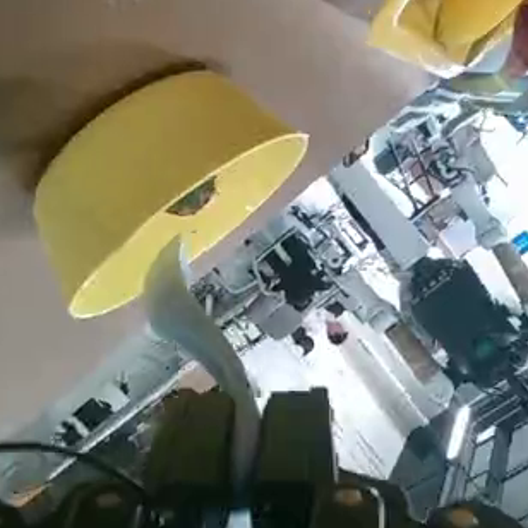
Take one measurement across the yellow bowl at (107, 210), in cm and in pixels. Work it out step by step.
Physical size ≈ 9.5 cm
Edge pixels: (48, 252), (261, 110)
Size in pixels = √((261 − 48)² + (252 − 110)²) = 256 px
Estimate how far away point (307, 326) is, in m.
7.147
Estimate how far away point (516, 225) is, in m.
7.043
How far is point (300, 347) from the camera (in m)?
7.102
